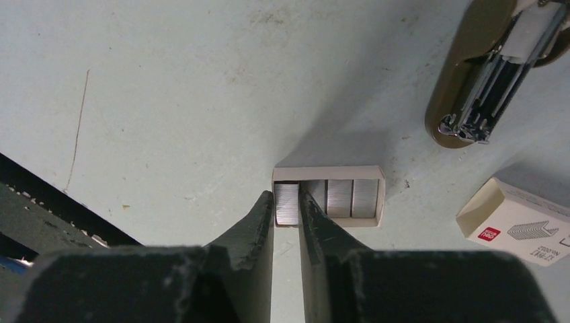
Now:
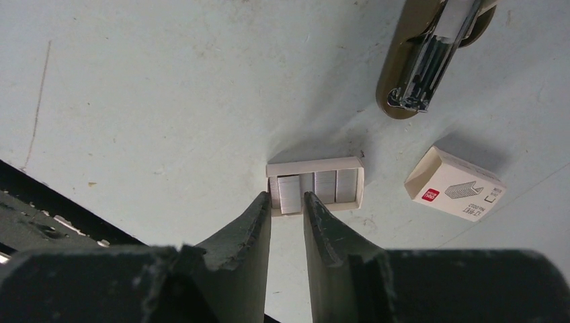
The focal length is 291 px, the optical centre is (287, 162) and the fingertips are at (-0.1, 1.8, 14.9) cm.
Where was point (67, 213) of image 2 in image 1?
[104, 233]
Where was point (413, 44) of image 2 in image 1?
[472, 64]
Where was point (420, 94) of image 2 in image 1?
[479, 121]
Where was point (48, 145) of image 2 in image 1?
[87, 169]
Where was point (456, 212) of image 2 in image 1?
[521, 255]
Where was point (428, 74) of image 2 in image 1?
[490, 98]
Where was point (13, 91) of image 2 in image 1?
[56, 118]
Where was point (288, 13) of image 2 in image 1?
[326, 34]
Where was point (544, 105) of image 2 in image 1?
out of view
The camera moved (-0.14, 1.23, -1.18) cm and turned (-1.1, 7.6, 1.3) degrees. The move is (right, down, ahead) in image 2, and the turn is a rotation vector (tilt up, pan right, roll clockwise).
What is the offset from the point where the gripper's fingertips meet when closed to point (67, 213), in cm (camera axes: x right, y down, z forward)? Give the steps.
In image 1: (104, 233)
Lens distortion: small
Corrected for the turn = (104, 233) rotated by (1.1, -7.6, -1.3) degrees = (48, 239)
Disparity in y = 239 - 213 = 26 px
Pixels from centre = 239 - 162 = 77 px
Depth = (focal length · move down - pixels from centre · move ahead) / disparity = (291 · 1.23 - 77 · (-1.18)) / 26 = (357.93 - (-90.86)) / 26 = 448.79 / 26 = 17.3 cm
Right of the camera ≈ -13.3 cm
Down from the camera ≈ 3.1 cm
From the fingertips = (right, down, depth) - fingertips = (-13.3, 3.1, 17.3) - (-0.1, 1.8, 14.9) = (-13.2, 1.3, 2.4) cm
Is that point where the fingertips would close? no
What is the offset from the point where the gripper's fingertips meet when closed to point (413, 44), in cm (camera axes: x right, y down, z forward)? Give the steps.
In image 1: (472, 64)
Lens distortion: small
Corrected for the turn = (472, 64) rotated by (1.1, -7.6, -1.3) degrees = (421, 61)
Disparity in y = 61 - 44 = 17 px
Pixels from centre = 61 - 162 = -101 px
Depth = (focal length · move down - pixels from centre · move ahead) / disparity = (291 · 1.23 - (-101) · (-1.18)) / 17 = (357.93 - 119.18) / 17 = 238.75 / 17 = 14.0 cm
Right of the camera = (x - centre x) · depth / focal length = (413 - 287) · 14.0 / 291 = 6.1 cm
Down from the camera = (y - centre y) · depth / focal length = (44 - 162) · 14.0 / 291 = -5.7 cm
From the fingertips = (right, down, depth) - fingertips = (6.1, -5.7, 14.0) - (-0.1, 1.8, 14.9) = (6.2, -7.5, -0.9) cm
Is that point where the fingertips would close? no
